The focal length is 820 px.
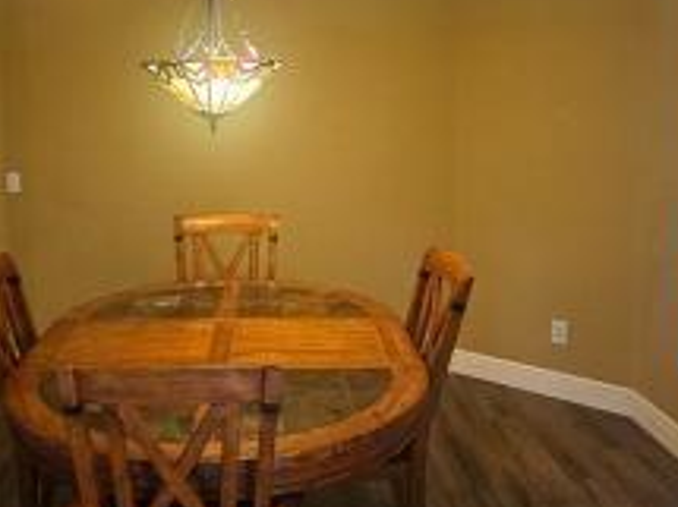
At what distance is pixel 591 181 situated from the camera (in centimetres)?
403

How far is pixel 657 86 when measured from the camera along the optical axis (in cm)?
371

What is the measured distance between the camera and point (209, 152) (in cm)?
435

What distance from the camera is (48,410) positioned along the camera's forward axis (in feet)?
7.17

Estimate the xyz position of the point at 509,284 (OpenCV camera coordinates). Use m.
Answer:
(0.85, 0.14, 4.41)

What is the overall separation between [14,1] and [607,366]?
349 cm

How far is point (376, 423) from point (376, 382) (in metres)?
0.27

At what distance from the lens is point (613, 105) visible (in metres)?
3.89

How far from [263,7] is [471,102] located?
3.93ft

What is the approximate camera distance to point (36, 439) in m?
2.09

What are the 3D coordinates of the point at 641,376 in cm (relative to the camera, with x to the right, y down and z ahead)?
(135, 53, 403)

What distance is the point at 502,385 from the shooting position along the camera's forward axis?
4.48m

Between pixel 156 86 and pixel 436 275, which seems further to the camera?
pixel 156 86

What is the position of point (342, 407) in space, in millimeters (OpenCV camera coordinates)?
(-7, 407, 2305)

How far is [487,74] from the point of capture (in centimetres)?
427

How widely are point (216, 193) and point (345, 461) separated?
98.3 inches

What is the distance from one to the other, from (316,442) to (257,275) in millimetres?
1854

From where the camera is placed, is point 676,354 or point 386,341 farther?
point 676,354

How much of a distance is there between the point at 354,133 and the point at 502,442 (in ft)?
5.55

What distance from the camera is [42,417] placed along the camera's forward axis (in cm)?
214
